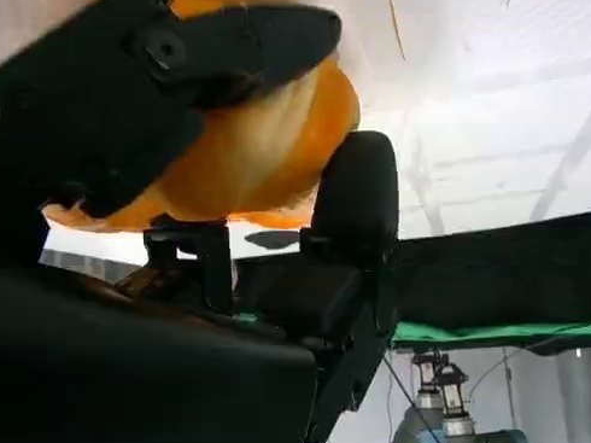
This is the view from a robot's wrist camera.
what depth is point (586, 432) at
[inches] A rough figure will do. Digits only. 48
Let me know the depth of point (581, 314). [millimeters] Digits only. 691
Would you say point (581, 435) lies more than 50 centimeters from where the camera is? yep
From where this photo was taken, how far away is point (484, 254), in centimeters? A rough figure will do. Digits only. 76
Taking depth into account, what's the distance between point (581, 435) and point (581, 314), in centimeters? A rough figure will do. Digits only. 76
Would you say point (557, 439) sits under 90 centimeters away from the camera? nope
